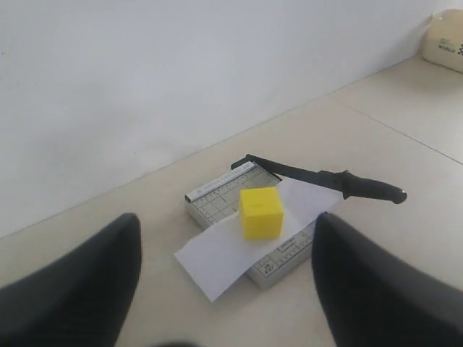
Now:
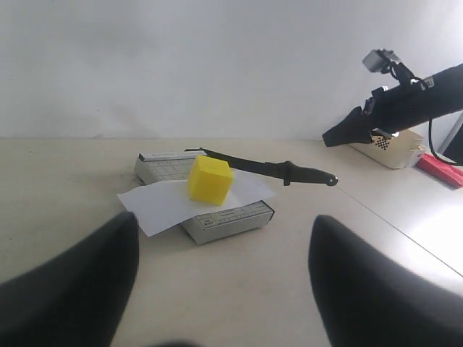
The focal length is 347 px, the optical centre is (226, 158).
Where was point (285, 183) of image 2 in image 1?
[344, 197]
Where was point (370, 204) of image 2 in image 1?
[459, 154]
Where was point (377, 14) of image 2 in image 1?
out of view
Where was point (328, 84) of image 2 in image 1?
[383, 9]
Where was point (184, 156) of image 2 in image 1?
[231, 178]
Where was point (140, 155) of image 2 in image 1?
[186, 196]
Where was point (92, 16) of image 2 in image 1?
[92, 78]
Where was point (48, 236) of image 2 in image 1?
[123, 326]
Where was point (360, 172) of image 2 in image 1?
[443, 104]
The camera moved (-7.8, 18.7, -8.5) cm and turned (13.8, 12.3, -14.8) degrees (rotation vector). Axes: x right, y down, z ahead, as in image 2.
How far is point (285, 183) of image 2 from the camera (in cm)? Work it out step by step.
Match in image 1: (344, 197)
Lens distortion: small
Without the rotation = (344, 197) rotated by (-13.8, -12.3, 14.8) degrees = (246, 302)
Shift in y = 302 - 183 = 119 px
Pixels from centre = 302 - 158 = 144 px
Depth = (focal length * move down - pixels from centre * move ahead) / shift = (347 * 18.7 - 144 * (-8.5)) / 119 = (6488.9 - (-1224)) / 119 = 7712.9 / 119 = 64.8 cm
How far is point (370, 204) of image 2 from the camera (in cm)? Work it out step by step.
Match in image 1: (459, 154)
Lens distortion: small
Without the rotation = (459, 154) rotated by (-13.8, -12.3, 14.8) degrees = (355, 282)
Shift in y = 282 - 204 = 78 px
Pixels from centre = 282 - 158 = 124 px
Depth = (focal length * move down - pixels from centre * move ahead) / shift = (347 * 18.7 - 124 * (-8.5)) / 78 = (6488.9 - (-1054)) / 78 = 7542.9 / 78 = 96.7 cm
